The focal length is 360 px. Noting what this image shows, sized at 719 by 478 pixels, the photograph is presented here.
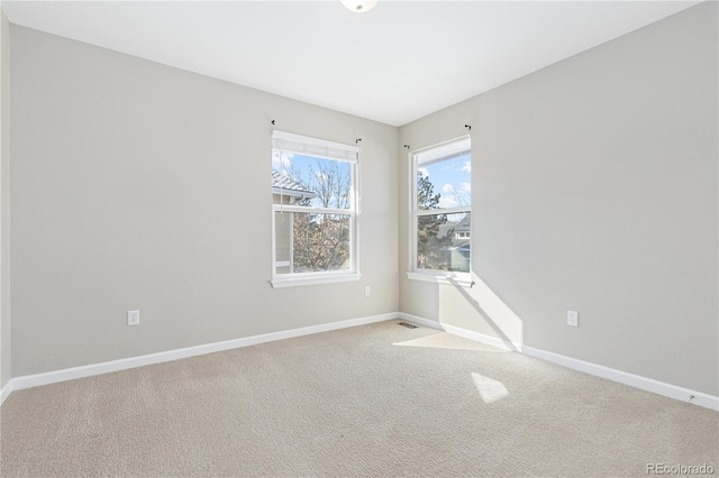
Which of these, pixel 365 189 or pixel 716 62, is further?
pixel 365 189

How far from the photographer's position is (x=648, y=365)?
246cm

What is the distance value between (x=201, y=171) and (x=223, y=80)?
0.88 m

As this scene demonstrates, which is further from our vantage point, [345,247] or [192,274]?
[345,247]

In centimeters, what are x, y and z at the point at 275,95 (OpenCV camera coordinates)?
(-85, -145, 363)

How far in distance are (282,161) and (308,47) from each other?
125cm

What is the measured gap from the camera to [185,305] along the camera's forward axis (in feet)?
10.2

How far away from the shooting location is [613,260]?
264cm

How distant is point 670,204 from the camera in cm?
236

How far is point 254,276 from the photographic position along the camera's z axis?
3488 mm

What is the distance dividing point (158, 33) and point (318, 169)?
1.89 m

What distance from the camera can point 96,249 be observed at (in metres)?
2.72

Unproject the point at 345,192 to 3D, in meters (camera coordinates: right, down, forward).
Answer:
(-0.17, -0.55, 4.23)

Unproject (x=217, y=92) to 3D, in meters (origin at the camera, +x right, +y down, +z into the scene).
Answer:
(-1.30, -1.34, 3.28)

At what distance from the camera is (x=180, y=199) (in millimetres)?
3088

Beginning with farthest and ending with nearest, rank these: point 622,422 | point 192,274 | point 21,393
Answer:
point 192,274
point 21,393
point 622,422

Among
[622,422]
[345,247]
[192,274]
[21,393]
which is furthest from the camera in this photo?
[345,247]

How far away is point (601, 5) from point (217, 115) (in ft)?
9.92

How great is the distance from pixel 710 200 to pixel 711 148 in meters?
0.31

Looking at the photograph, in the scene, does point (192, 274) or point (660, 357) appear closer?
point (660, 357)

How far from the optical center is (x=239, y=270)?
3400 millimetres

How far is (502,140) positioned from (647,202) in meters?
1.30

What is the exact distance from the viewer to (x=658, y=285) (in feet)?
7.92
